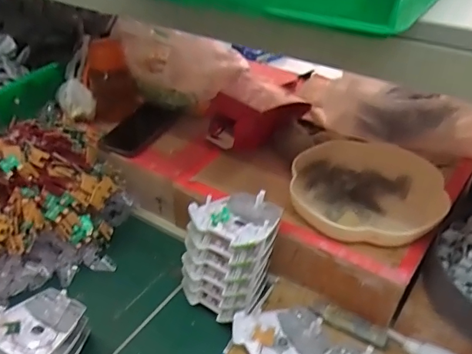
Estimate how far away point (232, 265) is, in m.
0.540
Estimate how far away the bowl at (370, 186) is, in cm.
61.4
